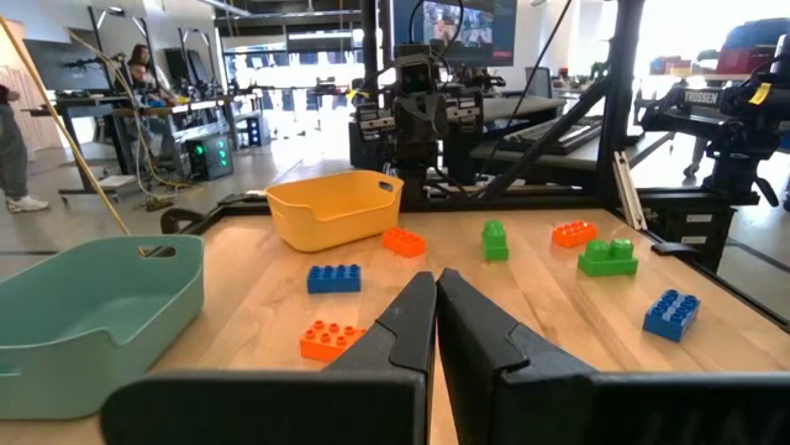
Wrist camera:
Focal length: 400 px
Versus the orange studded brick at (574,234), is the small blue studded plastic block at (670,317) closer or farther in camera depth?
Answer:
Closer
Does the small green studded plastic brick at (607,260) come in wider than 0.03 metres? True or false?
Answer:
True
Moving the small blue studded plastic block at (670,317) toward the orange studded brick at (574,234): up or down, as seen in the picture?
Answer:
Up
